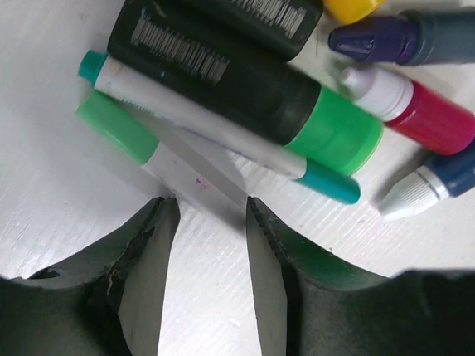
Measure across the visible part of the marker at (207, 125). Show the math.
True size ≈ 11.6 cm
Opposite edges: (82, 62), (356, 201)
Size in the image = √((356 − 82)² + (201 − 62)²) = 307 px
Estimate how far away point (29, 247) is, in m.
0.146
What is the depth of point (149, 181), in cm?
14.4
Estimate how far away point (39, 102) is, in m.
0.126
